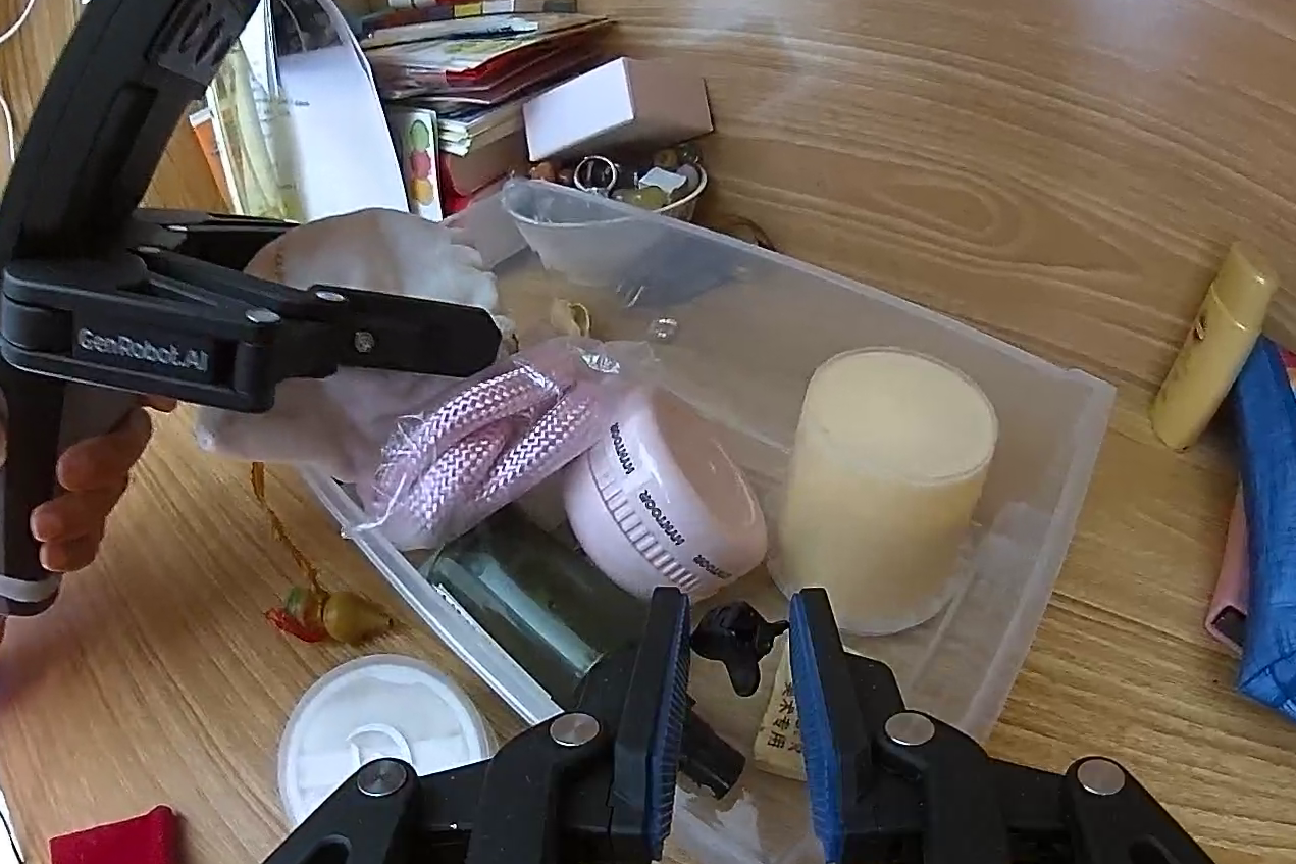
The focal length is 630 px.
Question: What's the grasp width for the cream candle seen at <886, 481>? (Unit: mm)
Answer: About 51 millimetres, judging by the image.

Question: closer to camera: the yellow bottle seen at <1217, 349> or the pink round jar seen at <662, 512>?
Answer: Pretty sure it's the pink round jar.

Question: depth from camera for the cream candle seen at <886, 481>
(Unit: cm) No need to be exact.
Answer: About 15 centimetres from the camera.

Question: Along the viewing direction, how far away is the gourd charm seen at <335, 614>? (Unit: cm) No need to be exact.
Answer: The camera is 17 centimetres from the gourd charm seen at <335, 614>.

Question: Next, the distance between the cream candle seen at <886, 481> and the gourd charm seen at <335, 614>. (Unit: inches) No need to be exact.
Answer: approx 7 inches

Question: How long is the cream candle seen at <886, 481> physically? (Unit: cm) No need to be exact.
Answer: Roughly 9 centimetres at its longest.

